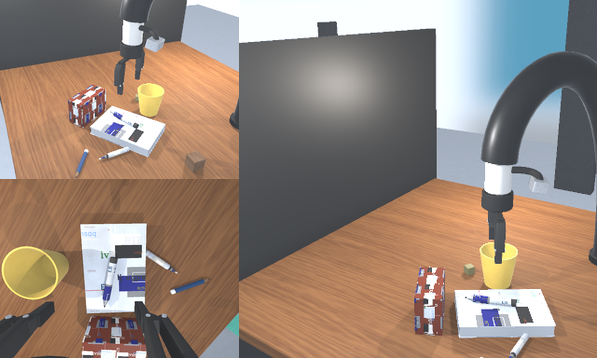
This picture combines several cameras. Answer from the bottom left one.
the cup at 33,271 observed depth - 10.3 in
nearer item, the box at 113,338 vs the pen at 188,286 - the box
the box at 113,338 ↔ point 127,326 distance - 1.9 in
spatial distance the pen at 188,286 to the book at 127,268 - 6.2 in
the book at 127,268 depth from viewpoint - 10.6 in
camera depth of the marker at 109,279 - 10.1 in
